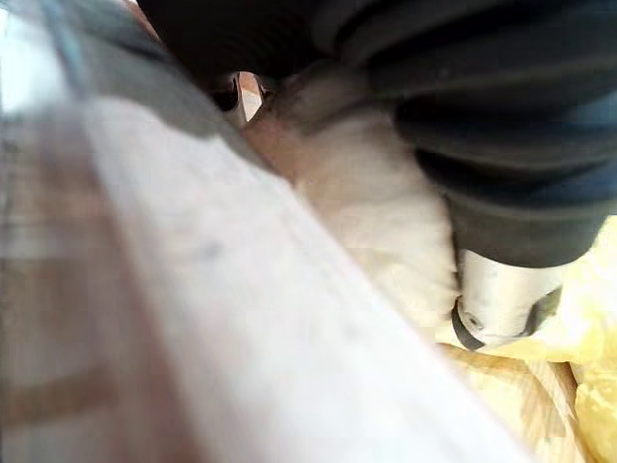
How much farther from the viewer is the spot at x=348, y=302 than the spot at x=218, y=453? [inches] by 1.4 inches
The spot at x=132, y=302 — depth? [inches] 2.8 inches.
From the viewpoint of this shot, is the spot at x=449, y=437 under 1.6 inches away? No.
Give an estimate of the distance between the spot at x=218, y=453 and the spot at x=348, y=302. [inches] Approximately 2.0 inches.
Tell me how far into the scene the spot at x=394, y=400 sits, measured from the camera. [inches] Close to 2.8 inches.
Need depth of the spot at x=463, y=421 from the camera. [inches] Somewhere near 3.0 inches.
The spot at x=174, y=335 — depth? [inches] 2.6 inches from the camera.
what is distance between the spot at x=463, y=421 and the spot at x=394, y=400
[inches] Around 0.9 inches, point to point.
